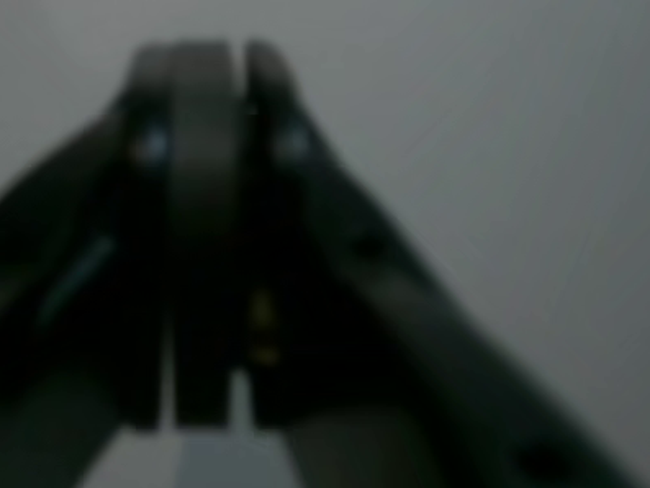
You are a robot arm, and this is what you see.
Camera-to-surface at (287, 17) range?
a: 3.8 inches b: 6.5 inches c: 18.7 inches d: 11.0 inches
b
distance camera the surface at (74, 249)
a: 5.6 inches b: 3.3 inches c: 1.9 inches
b
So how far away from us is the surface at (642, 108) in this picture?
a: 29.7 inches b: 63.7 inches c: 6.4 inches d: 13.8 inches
c
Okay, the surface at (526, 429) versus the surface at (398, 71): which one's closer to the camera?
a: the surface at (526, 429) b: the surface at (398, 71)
a
